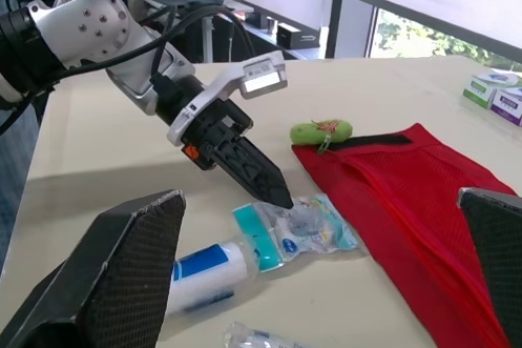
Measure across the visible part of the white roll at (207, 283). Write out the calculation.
Real span ≈ 3.7 cm
Opposite edges: (197, 252), (214, 302)
Span in pixels = √((214 - 197)² + (302 - 252)²) = 53 px
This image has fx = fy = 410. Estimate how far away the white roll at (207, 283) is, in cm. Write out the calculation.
Distance from the camera = focal length · real span / span in pixels = 410 · 3.7 / 53 = 28.6 cm
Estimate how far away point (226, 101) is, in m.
0.356
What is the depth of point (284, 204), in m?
0.359
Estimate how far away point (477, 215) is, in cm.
9.3
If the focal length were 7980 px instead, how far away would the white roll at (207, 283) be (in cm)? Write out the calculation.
Distance from the camera = focal length · real span / span in pixels = 7980 · 3.7 / 53 = 557.1 cm
